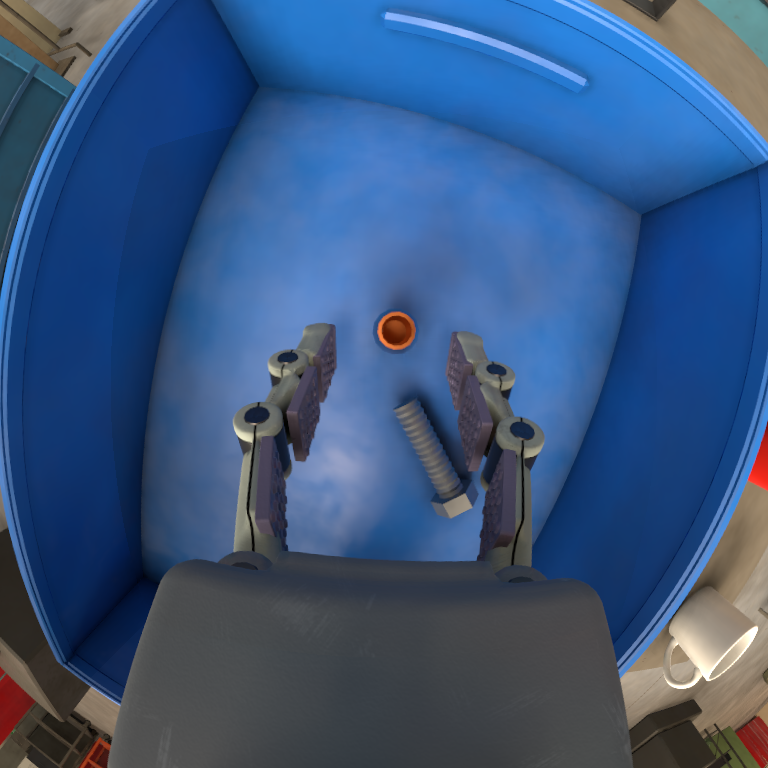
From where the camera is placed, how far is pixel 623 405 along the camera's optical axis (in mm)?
173

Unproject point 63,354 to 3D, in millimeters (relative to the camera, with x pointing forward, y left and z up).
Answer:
(115, 152, 14)

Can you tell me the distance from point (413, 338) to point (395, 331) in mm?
45

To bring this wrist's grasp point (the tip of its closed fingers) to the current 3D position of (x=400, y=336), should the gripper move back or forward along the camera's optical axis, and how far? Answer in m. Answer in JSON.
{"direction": "forward", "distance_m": 0.049}

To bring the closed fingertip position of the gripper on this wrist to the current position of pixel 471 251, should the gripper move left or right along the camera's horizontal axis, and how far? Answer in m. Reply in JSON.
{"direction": "right", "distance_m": 0.049}

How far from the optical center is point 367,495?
0.21 metres

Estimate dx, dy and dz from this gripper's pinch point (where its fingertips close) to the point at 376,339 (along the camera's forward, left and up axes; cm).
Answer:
(1.6, 0.6, 1.4)

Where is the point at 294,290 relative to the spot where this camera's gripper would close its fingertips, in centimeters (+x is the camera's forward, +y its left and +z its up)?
(5.6, 5.6, 4.9)

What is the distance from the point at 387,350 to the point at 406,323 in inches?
0.69

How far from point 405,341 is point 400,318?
0.036 feet

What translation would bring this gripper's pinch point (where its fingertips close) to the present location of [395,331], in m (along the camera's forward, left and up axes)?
(0.048, -0.003, 0.023)

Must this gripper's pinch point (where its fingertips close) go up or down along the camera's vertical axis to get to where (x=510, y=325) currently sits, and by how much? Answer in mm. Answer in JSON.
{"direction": "up", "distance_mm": 29}

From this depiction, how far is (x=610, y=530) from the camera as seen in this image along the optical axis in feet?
0.48

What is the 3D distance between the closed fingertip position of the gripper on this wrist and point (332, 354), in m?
0.03

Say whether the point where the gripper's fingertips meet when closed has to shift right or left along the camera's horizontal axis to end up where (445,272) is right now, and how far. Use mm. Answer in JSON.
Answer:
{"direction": "right", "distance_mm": 33}

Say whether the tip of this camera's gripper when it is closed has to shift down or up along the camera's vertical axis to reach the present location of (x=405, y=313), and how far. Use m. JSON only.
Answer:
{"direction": "up", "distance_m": 0.025}

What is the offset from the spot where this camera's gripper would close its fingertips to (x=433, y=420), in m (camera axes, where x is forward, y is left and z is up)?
(0.065, -0.026, -0.027)

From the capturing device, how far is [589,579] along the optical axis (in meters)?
0.15

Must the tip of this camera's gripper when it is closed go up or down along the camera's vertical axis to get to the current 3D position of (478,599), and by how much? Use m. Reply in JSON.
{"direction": "down", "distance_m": 0.038}

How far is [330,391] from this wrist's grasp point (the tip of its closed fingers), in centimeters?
7.3
